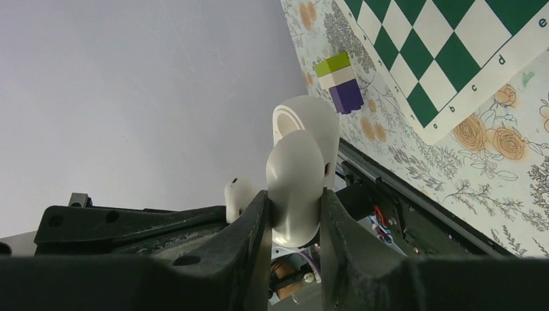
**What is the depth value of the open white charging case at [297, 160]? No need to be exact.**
Around 12cm.

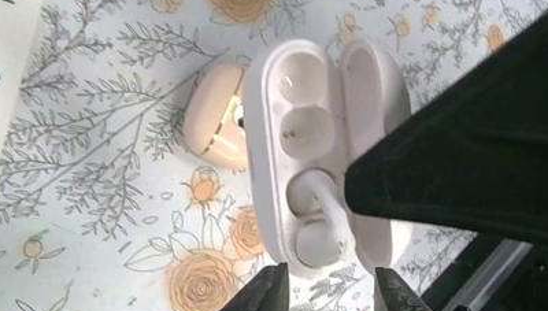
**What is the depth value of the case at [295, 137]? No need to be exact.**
Around 16cm.

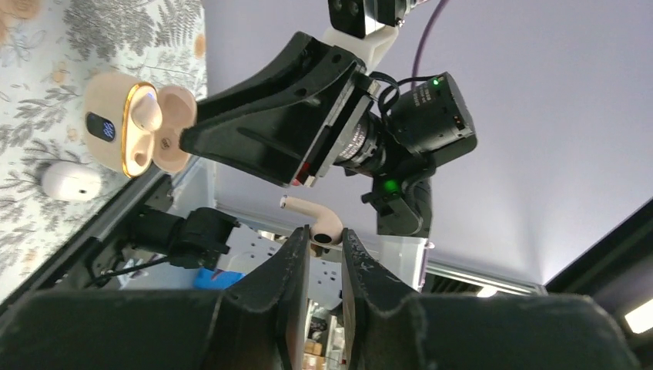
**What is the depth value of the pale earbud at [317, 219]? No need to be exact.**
Around 14cm.

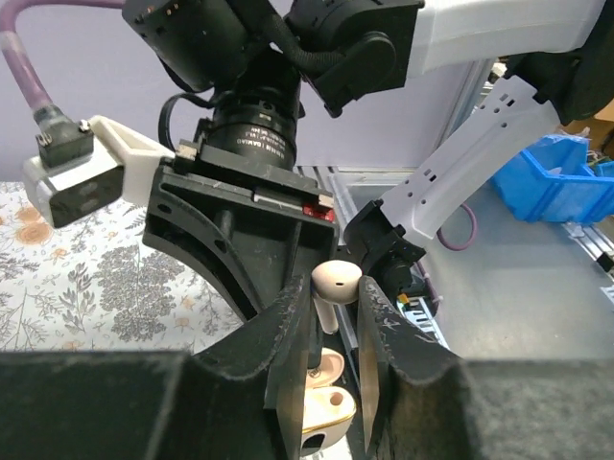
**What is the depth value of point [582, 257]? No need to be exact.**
Around 71cm.

